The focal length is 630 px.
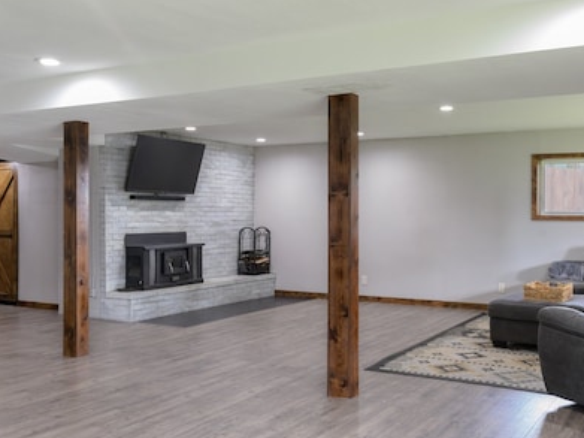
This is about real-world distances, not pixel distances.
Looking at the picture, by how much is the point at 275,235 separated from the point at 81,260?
15.5 ft

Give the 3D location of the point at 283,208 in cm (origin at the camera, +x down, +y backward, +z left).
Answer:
(-17, -1053, 14)

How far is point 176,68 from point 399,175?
17.4ft

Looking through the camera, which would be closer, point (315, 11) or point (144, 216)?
point (315, 11)

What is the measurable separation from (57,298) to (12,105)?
4.20m

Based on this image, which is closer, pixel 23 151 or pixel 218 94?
pixel 218 94

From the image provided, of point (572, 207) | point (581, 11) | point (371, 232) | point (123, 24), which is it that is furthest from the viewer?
point (371, 232)

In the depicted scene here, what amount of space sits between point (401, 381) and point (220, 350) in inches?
80.1

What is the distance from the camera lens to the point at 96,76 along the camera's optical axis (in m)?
5.28

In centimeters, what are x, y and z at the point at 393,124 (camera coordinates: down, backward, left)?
(-122, -813, -132)

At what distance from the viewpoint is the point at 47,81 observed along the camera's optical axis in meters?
5.56

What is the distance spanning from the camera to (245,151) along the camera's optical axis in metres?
10.7

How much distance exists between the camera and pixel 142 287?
8455 mm

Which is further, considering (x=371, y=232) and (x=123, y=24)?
(x=371, y=232)

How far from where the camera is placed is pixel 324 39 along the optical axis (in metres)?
4.11

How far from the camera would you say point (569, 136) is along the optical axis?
8223 millimetres

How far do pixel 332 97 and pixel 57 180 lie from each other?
602 cm

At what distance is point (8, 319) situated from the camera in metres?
8.50

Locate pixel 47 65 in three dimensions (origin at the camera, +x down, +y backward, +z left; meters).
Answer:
(-1.18, -5.13, 1.87)

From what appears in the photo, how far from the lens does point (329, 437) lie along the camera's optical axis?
368 cm

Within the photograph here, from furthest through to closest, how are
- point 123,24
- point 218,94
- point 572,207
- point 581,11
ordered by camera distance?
point 572,207 → point 218,94 → point 123,24 → point 581,11

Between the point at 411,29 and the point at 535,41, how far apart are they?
0.77 meters

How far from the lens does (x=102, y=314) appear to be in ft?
27.1
